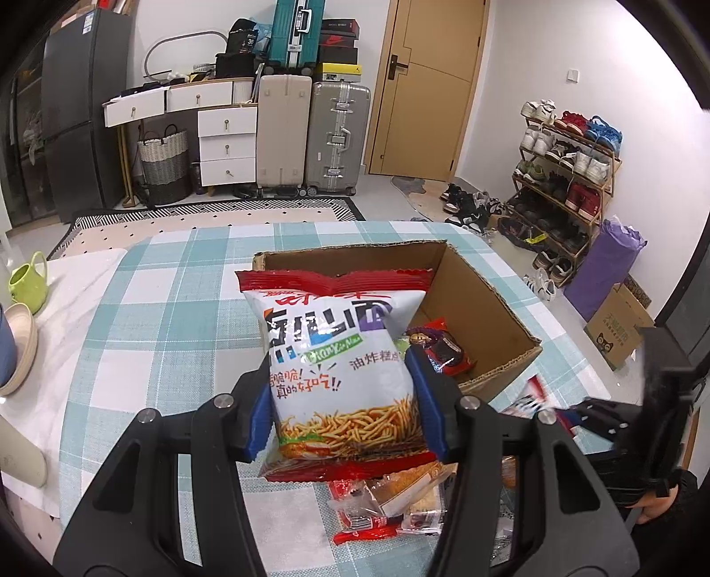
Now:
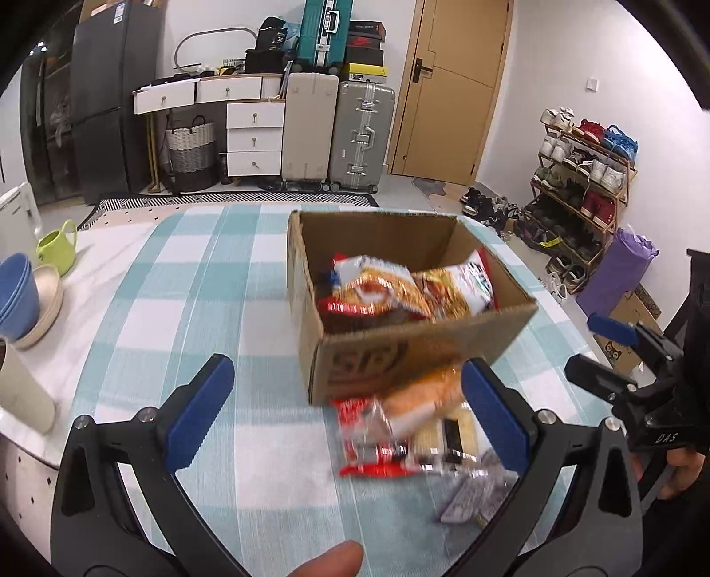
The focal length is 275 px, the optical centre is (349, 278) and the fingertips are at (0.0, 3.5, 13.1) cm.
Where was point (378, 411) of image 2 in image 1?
[367, 494]
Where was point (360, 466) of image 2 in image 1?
[354, 532]
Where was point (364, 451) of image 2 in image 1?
[357, 520]
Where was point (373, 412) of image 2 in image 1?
[363, 494]
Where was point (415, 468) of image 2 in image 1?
[412, 530]
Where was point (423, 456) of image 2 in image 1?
[420, 518]
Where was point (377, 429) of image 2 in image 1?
[369, 506]
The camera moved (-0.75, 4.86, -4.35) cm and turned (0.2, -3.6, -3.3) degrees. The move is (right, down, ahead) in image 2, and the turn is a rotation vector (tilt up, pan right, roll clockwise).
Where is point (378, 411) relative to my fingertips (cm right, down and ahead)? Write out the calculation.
In image 1: (367, 494)
Lens distortion: too large to triangulate
Depth by eye: about 19.6 cm
Right of the camera: about 2.3 cm
Down from the camera: about 10.4 cm
Offset = (right, down, depth) - fingertips = (2.3, 10.4, 19.6) - (0.0, 3.5, 13.1) = (2.3, 6.9, 6.5) cm
Would closing now pinch that exact spot? no
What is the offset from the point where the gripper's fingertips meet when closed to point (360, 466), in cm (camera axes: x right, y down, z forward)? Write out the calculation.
In image 1: (354, 532)
Lens distortion: too large to triangulate
Depth by eye: about 19.9 cm
Right of the camera: about 0.9 cm
Down from the camera: about 16.4 cm
Offset = (right, down, depth) - fingertips = (0.9, 16.4, 19.9) - (0.0, 3.5, 13.1) = (0.9, 12.9, 6.8) cm
Would closing now pinch that exact spot? no
